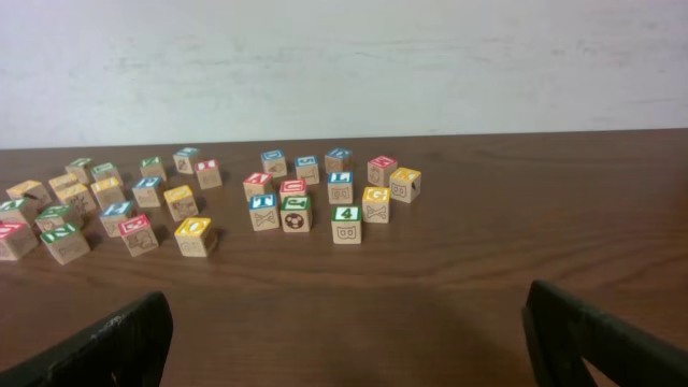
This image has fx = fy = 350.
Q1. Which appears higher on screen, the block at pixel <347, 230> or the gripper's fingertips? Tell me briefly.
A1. In the image, the block at pixel <347, 230> appears higher than the gripper's fingertips.

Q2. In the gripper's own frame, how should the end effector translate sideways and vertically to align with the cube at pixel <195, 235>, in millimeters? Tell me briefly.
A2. You'd move 150 mm left and 117 mm down.

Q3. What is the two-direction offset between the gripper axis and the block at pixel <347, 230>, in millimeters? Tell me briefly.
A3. Shift 6 mm right and 119 mm down.

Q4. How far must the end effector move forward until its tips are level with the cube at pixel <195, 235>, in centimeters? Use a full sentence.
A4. In the gripper's forward direction, the gap from the tips to the cube at pixel <195, 235> measures 23.2 cm.

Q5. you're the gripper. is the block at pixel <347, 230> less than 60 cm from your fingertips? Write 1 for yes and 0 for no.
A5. 1

